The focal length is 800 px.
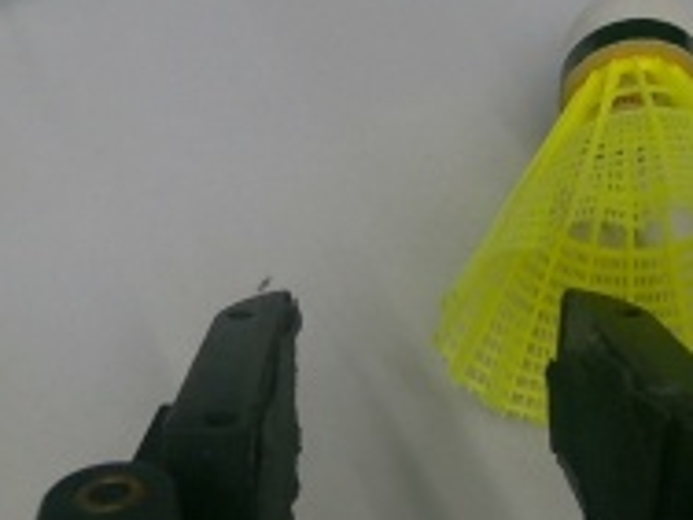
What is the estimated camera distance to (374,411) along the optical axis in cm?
14.8

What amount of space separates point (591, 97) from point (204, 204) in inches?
2.98

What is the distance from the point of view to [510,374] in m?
0.146

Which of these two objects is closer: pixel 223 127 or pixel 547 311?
pixel 547 311

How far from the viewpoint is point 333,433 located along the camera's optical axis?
14.7 cm

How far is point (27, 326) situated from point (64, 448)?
25mm

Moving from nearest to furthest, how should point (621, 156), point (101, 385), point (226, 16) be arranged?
point (621, 156) < point (101, 385) < point (226, 16)

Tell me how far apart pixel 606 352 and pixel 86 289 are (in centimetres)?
10.5

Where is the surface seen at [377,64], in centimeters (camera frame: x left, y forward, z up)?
(-0.7, 17.2, 4.1)

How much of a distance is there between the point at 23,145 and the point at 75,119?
0.012m

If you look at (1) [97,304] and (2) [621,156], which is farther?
(1) [97,304]

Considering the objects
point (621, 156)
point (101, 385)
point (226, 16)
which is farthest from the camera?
point (226, 16)

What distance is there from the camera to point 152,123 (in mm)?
167

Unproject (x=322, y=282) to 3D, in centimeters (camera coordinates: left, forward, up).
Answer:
(0.5, 15.6, -0.4)

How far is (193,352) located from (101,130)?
5.1cm

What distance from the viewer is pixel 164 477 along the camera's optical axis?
0.230ft

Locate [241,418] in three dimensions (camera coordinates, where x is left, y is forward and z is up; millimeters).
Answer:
(10, 74, -15)

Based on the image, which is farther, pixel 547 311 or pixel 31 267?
pixel 31 267

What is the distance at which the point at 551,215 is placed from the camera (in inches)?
4.83

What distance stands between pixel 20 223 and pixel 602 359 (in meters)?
0.119

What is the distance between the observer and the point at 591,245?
0.138m

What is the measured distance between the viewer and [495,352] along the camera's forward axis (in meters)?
0.146

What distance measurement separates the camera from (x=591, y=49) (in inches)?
5.76
